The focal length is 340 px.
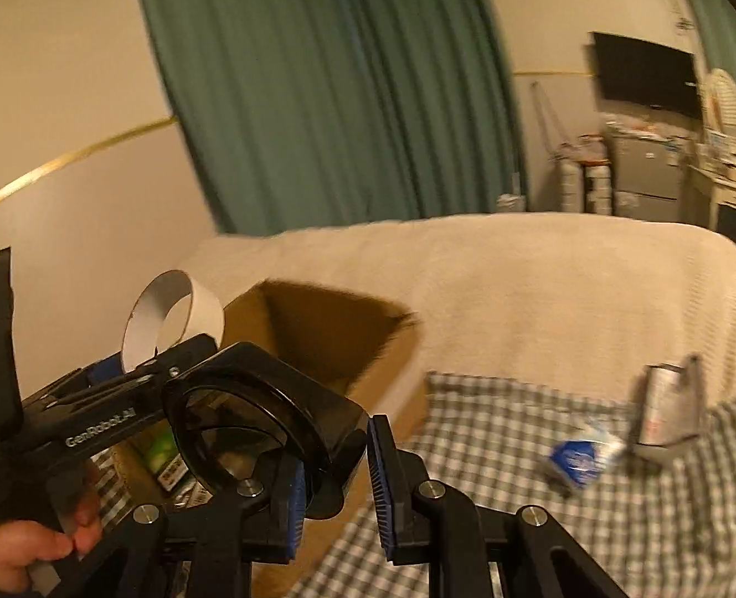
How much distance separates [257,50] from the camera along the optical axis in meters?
1.119

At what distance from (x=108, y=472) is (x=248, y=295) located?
311 mm

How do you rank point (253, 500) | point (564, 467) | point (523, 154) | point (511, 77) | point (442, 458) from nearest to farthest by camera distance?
point (253, 500)
point (564, 467)
point (442, 458)
point (511, 77)
point (523, 154)

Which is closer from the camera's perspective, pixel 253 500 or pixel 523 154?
pixel 253 500

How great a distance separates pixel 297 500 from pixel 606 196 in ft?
6.073

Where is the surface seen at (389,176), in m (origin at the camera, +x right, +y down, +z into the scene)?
(0.152, -0.817, 2.171)

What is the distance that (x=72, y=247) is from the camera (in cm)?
61.3

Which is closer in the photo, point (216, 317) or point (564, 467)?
point (216, 317)

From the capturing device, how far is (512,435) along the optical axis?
300mm

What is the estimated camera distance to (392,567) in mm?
221

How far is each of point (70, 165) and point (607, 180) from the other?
6.833 ft

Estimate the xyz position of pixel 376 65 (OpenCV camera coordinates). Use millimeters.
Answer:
(89, -1553, 1872)

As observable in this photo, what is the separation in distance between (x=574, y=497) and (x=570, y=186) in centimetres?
163.4

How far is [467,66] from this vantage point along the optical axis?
5.527ft

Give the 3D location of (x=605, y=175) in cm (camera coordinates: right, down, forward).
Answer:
(116.8, -63.2, 130.2)

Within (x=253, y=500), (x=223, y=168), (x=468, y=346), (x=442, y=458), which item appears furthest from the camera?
(x=223, y=168)

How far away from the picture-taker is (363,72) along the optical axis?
185.4cm

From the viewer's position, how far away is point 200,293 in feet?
0.690

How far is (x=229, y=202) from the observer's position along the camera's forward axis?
3.483 ft

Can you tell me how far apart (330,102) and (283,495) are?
1.844 meters

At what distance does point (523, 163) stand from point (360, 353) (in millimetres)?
1986

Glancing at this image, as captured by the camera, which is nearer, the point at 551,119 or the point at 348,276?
the point at 348,276

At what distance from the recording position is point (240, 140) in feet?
3.675
